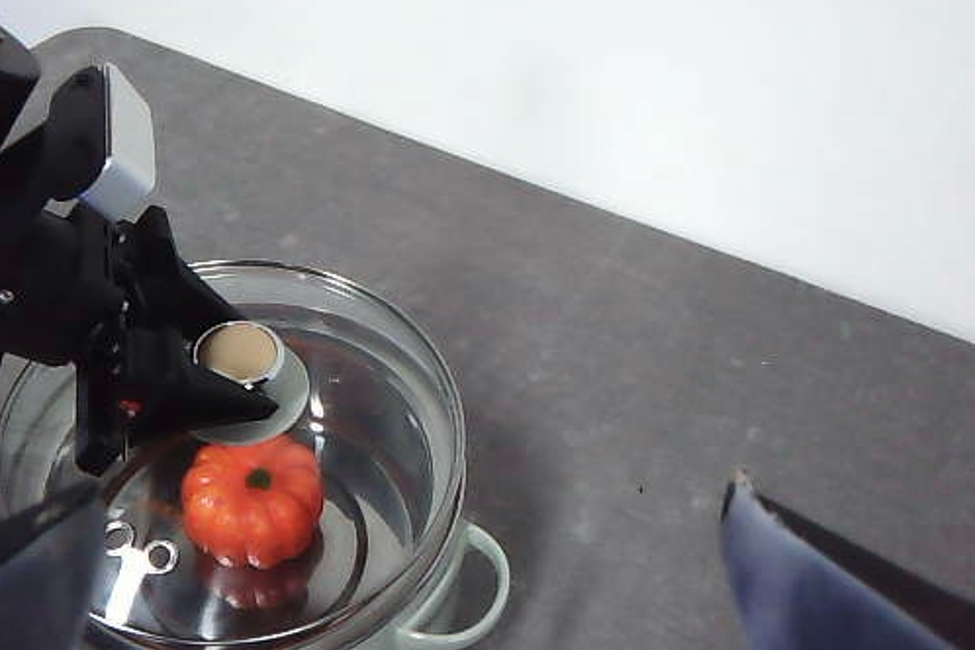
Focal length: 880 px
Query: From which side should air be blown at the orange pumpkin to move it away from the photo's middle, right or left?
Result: right
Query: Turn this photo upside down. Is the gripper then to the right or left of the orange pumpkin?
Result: left
